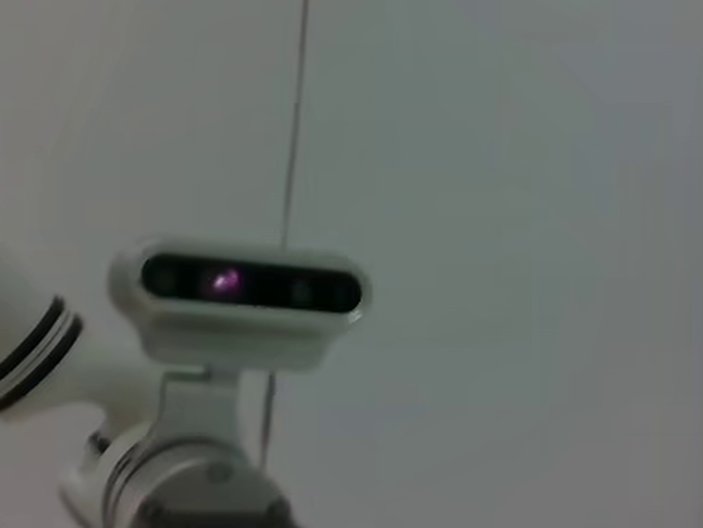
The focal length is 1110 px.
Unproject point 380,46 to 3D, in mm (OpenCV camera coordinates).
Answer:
(19, -142, 723)

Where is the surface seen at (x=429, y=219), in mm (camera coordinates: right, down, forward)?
(52, -29, 736)

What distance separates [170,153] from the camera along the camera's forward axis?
70.0 cm

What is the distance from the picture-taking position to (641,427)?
0.773 m

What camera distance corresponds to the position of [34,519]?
2.264 ft

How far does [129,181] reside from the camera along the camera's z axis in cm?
69.6

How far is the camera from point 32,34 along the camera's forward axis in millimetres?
681

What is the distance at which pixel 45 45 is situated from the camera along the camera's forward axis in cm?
68.2

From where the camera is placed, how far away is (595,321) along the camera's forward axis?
76.5 cm

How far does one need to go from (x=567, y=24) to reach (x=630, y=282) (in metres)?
0.183

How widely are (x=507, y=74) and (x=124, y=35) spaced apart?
9.82 inches

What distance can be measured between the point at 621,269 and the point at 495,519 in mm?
192

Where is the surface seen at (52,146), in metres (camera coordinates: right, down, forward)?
(-0.181, -0.072, 0.686)

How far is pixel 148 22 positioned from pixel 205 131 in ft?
0.243

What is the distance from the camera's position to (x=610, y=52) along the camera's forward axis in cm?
76.0

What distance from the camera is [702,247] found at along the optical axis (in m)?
0.782

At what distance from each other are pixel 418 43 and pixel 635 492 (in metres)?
0.344

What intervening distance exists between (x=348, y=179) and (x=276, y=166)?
4.7cm
